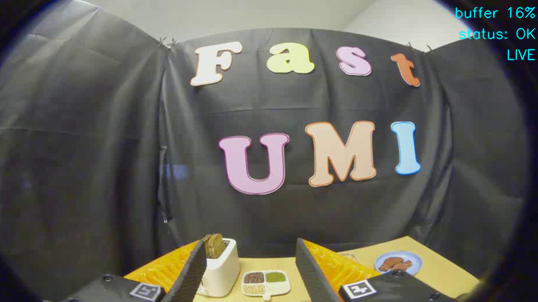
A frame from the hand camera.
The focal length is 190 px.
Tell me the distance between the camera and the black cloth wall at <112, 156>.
54.4 cm.

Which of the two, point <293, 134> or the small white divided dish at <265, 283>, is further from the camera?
Point <293, 134>.

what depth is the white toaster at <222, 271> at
40.9 cm.

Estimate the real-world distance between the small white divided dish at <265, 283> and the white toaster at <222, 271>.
17.8 cm.

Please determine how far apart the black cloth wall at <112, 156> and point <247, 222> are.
67.4 cm.

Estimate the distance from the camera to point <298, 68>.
85.4 cm.

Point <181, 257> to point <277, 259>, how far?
70.2 cm.

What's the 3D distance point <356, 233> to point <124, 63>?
144.5 cm.

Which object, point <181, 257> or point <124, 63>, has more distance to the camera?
Point <124, 63>.

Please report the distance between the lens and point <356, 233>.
80.9 cm.

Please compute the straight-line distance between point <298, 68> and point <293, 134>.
39.4 cm.

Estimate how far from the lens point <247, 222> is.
81.3 cm.

